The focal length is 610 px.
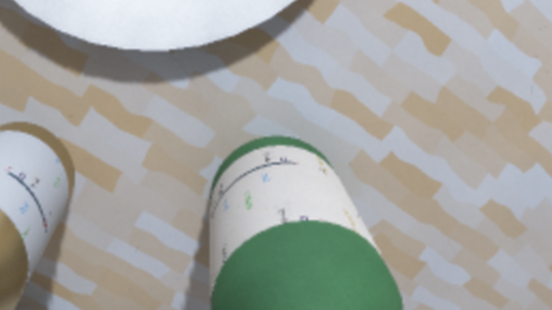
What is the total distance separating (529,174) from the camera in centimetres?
29.2

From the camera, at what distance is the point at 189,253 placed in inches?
11.27

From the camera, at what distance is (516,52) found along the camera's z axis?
271 mm

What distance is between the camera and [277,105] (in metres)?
0.268

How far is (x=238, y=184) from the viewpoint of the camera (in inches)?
9.11

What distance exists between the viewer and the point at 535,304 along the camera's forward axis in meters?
0.319

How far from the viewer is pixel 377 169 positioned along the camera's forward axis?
0.283 metres

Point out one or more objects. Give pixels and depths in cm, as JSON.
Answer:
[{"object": "bottle", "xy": [302, 300], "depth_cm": 15.9}]
